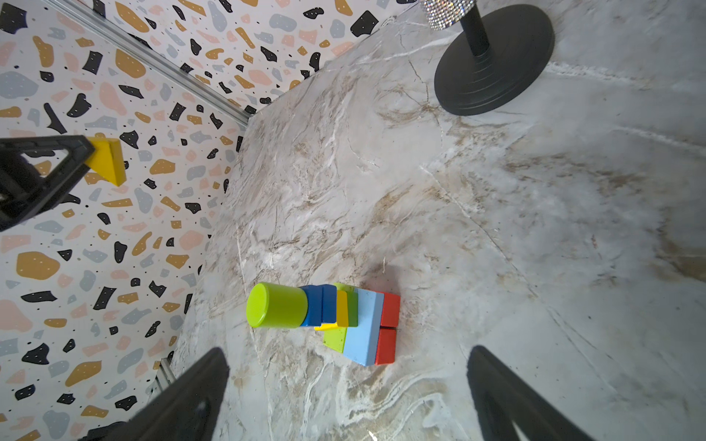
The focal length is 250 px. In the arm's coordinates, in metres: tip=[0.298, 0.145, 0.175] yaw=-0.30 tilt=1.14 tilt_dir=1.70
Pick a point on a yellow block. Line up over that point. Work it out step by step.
Yellow block: at (106, 162)
Where the gripper would land: (477, 360)
Gap right in the image ≈ -0.224 m
Gap up in the image ≈ 0.160 m
Image right, in the arm's axes = (cos(yaw), sin(yaw)) = (cos(-0.30), sin(-0.30)) = (0.955, -0.296)
Image up, in the arm's axes = (-sin(yaw), cos(yaw)) = (0.296, 0.955)
Move = gap right × image right + gap up × image up = -0.224 × (0.955, -0.296) + 0.160 × (0.296, 0.955) = (-0.167, 0.219) m
Target = tip + move = (0.298, 0.145) + (-0.167, 0.219) = (0.131, 0.364) m
Length of the move = √((-0.167)² + 0.219²) = 0.275 m
Lined up before the move (within 0.02 m)? 0.275 ≥ 0.02, so no
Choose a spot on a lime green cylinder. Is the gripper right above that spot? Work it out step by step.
Lime green cylinder: at (278, 305)
Where the gripper would land: (477, 360)
Gap right in the image ≈ -0.088 m
Gap up in the image ≈ 0.034 m
Image right, in the arm's axes = (cos(yaw), sin(yaw)) = (cos(-0.30), sin(-0.30)) = (0.955, -0.296)
Image up, in the arm's axes = (-sin(yaw), cos(yaw)) = (0.296, 0.955)
Move = gap right × image right + gap up × image up = -0.088 × (0.955, -0.296) + 0.034 × (0.296, 0.955) = (-0.074, 0.059) m
Target = tip + move = (0.298, 0.145) + (-0.074, 0.059) = (0.224, 0.204) m
Length of the move = √((-0.074)² + 0.059²) = 0.095 m
Lined up (within 0.02 m)? 0.095 ≥ 0.02, so no
